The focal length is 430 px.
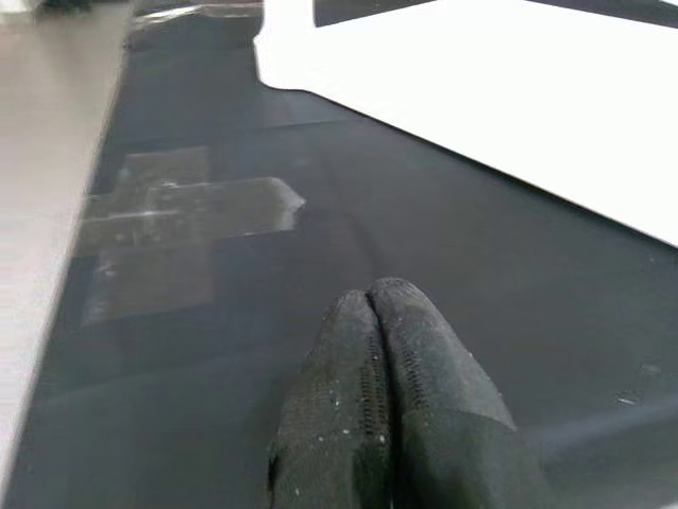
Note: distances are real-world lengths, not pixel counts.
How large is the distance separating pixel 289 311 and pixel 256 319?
16 mm

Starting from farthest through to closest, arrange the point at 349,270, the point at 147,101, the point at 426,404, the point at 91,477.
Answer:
the point at 147,101 → the point at 349,270 → the point at 91,477 → the point at 426,404

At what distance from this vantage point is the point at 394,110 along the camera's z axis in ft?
1.117

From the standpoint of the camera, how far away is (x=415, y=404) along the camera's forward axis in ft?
0.200

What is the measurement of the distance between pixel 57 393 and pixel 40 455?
2.5 cm

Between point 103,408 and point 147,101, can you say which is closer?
point 103,408

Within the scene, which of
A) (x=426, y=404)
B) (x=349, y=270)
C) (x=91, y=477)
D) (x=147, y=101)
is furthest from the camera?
(x=147, y=101)

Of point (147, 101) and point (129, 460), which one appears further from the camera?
point (147, 101)

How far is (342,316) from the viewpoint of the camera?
0.257ft

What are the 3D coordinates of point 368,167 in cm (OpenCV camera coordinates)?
(1.8, -6.0, 30.1)

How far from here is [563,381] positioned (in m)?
0.184

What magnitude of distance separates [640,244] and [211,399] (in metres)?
0.240

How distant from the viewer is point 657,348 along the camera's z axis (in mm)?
195

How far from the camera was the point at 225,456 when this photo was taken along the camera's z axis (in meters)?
0.161

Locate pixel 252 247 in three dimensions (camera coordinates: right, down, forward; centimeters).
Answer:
(-5.0, -0.4, 24.1)

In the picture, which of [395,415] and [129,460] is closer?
[395,415]

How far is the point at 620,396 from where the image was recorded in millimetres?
179

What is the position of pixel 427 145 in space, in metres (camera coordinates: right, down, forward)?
(0.063, -0.080, 0.321)

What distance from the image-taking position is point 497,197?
0.274 m

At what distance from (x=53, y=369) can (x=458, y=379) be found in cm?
19.0

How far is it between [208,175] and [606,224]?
0.252 meters

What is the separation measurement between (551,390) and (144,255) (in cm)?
21.2

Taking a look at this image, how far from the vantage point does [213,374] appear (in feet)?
0.606
